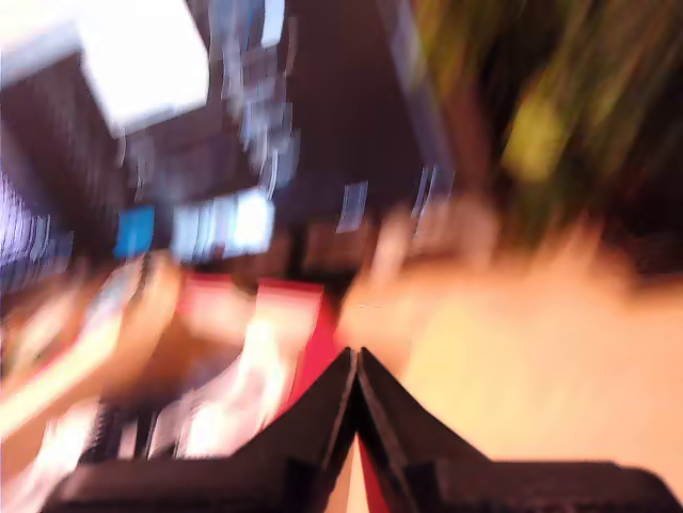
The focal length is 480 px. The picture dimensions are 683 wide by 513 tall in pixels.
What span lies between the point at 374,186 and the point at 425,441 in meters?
0.417

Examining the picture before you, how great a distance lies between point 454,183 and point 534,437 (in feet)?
0.768

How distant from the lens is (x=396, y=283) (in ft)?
2.018

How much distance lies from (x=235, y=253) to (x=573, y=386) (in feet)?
1.284

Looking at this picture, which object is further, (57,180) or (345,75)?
(57,180)

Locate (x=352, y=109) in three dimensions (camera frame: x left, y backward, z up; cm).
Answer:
(-0.5, -45.9, 13.9)

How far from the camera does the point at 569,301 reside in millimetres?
471

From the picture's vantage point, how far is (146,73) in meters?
0.514

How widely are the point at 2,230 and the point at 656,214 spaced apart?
0.857 metres

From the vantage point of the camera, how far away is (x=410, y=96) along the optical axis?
0.441 m

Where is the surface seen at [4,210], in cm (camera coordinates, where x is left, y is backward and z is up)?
(50.2, -71.4, 6.8)

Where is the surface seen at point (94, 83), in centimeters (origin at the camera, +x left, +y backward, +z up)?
(28.1, -54.2, 19.2)

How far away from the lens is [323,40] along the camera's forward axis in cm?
44.0

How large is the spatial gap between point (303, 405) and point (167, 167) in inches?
20.60

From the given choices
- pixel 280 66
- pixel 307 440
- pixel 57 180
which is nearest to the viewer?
pixel 307 440

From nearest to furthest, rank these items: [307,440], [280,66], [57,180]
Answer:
[307,440] → [280,66] → [57,180]

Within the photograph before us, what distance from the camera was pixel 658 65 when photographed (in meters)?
0.339

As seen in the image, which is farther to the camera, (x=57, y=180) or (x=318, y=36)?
(x=57, y=180)

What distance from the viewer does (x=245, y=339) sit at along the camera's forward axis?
41.0 cm

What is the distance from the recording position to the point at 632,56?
0.350 m

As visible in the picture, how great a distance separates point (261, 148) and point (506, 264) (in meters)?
0.304

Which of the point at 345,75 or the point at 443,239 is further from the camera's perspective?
the point at 443,239

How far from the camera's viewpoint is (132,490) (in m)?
0.053
